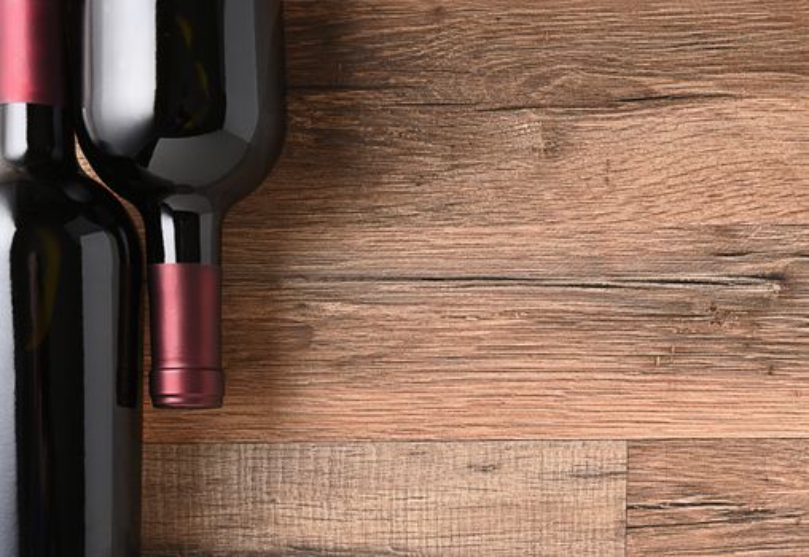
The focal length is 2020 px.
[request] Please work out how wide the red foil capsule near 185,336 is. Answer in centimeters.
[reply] 2.7 centimeters
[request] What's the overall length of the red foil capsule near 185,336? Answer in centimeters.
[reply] 5.8 centimeters
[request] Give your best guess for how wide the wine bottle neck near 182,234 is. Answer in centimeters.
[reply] 3.0 centimeters
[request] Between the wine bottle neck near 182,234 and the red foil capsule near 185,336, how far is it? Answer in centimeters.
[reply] 4.2 centimeters
